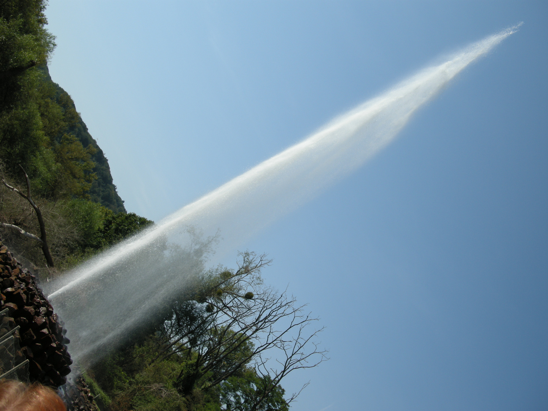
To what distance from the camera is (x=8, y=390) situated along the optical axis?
244 centimetres

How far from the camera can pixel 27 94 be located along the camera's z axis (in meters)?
21.4

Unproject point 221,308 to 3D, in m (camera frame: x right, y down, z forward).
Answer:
(-3.80, 7.51, 23.66)

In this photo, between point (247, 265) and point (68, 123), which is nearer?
point (247, 265)

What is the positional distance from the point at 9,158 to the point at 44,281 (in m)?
9.78

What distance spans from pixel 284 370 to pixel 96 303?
1071 centimetres

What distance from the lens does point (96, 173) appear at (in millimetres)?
45656

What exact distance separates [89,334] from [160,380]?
4892 millimetres

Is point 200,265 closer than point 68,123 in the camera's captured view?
Yes

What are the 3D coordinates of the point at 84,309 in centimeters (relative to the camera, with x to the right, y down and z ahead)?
(-927, 507, 1591)

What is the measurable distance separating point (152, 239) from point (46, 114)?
1893cm

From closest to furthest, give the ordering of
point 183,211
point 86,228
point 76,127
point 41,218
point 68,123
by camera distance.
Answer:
point 41,218 < point 183,211 < point 86,228 < point 68,123 < point 76,127

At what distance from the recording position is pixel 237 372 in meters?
22.7

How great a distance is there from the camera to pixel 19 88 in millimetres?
20438

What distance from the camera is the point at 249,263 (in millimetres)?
25594

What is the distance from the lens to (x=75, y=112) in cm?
4250

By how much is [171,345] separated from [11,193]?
1446 centimetres

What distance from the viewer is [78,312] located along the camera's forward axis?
15578 mm

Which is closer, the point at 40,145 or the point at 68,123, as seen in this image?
the point at 40,145

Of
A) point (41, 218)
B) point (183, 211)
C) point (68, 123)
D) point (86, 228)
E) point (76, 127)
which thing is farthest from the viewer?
point (76, 127)

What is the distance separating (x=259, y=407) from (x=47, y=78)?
1929 inches

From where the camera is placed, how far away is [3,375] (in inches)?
200

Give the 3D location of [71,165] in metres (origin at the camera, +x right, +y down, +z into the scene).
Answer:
(-21.08, -4.14, 33.84)
